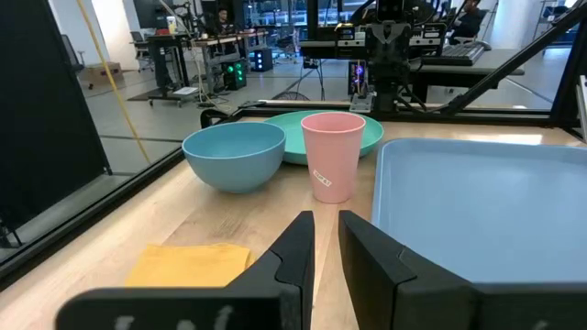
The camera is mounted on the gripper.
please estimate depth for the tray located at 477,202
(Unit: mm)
401

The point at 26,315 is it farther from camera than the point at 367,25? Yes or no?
No.

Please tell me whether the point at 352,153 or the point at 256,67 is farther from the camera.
point at 256,67

